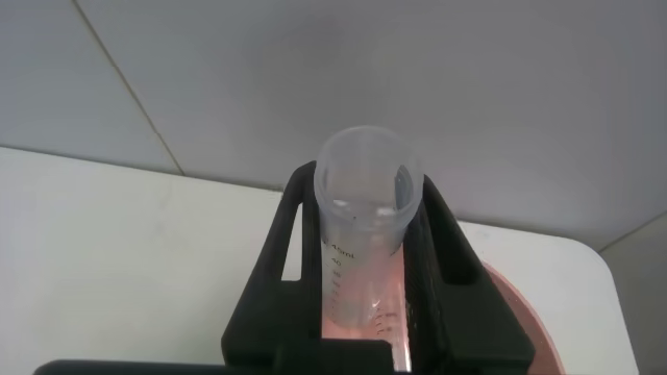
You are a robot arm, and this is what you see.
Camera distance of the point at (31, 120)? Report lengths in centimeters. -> 30.1 cm
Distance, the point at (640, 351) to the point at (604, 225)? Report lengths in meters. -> 0.096 m
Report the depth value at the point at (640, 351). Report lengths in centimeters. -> 25.3 cm
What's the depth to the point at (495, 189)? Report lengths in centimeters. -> 25.9 cm
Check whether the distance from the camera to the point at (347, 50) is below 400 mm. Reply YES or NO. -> YES
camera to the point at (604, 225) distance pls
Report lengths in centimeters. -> 27.2 cm
